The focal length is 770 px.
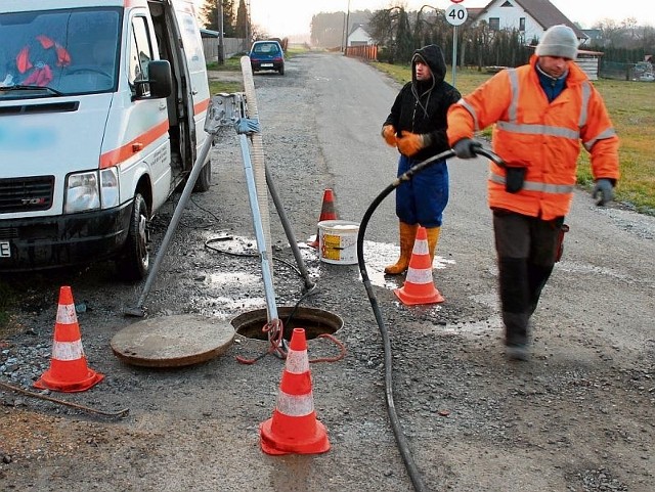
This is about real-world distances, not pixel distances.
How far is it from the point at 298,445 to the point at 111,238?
8.61 ft

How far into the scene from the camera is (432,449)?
389cm

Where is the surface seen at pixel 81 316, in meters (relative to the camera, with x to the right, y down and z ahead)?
(-1.83, 0.53, 5.73)

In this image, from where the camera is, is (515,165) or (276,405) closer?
(276,405)

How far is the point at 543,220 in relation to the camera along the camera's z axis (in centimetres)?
482

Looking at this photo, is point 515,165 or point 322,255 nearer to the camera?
point 515,165

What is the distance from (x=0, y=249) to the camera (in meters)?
5.43

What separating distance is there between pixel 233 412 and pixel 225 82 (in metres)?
25.8

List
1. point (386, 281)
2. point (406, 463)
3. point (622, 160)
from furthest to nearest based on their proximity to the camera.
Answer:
1. point (622, 160)
2. point (386, 281)
3. point (406, 463)

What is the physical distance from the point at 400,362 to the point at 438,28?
186 feet

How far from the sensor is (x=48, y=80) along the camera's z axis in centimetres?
613

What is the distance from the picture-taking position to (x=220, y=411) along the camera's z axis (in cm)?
424

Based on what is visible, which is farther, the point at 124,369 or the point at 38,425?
the point at 124,369

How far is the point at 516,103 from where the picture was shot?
15.4 ft

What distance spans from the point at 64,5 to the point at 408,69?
143 ft

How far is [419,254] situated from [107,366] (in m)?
2.60

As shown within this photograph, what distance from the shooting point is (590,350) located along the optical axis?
5.23 metres

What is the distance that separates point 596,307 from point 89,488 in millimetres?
4238

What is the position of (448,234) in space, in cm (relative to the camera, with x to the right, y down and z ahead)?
(133, -12, 848)

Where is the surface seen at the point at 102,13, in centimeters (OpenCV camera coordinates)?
(-191, -198, 655)

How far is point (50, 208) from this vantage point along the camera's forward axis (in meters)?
5.49

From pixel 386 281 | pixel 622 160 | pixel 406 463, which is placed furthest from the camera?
pixel 622 160

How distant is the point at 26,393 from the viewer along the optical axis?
14.3ft
